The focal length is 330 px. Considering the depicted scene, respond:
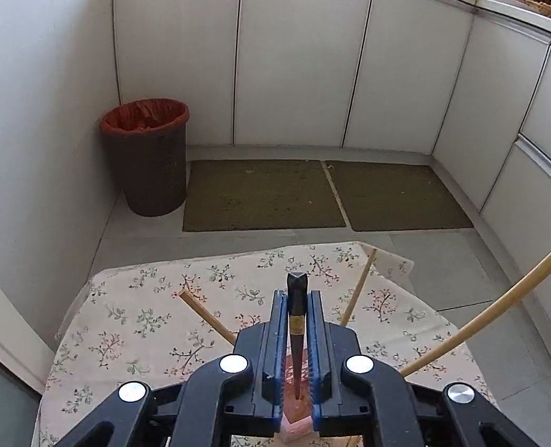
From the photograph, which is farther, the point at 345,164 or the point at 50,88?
the point at 345,164

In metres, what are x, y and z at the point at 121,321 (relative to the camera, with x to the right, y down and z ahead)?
(-0.223, 0.140, 0.418)

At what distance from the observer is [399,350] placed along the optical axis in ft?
1.36

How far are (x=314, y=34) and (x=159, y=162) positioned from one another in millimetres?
612

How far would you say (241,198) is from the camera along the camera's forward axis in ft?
3.48

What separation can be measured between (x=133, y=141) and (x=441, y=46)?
1048 mm

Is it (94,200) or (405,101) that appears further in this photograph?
(405,101)

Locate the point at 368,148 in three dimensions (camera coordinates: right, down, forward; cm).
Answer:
(36.1, -29.6, 122.0)

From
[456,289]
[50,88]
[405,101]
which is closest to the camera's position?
[50,88]

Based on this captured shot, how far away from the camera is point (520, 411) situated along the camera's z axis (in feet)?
1.73

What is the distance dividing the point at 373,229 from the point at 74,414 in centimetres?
93.0

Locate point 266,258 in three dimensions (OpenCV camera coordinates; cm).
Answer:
(-1.4, 5.5, 51.0)

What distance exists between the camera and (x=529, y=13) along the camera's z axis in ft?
1.85

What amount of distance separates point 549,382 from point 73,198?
1361 mm

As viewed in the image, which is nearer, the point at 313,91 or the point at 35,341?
the point at 35,341

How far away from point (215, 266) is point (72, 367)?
0.27 m

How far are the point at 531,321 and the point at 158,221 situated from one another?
3.928 ft

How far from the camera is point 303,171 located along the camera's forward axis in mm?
1208

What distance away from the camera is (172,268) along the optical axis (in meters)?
0.49

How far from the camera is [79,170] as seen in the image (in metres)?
0.74

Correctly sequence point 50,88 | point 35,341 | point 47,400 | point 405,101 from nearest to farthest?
point 47,400, point 35,341, point 50,88, point 405,101

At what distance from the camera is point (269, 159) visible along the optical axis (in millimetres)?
1243

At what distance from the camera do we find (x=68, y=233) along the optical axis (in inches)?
26.85
